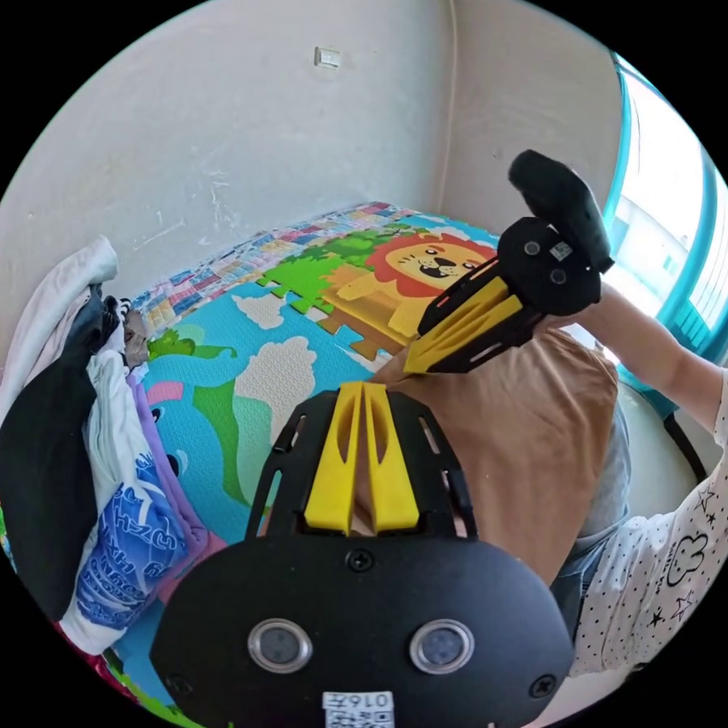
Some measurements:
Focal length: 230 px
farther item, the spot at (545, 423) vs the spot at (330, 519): the spot at (545, 423)
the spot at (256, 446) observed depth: 268 mm
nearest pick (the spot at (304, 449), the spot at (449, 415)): the spot at (304, 449)
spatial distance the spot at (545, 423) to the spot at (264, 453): 385 mm
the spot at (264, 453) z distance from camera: 263 mm
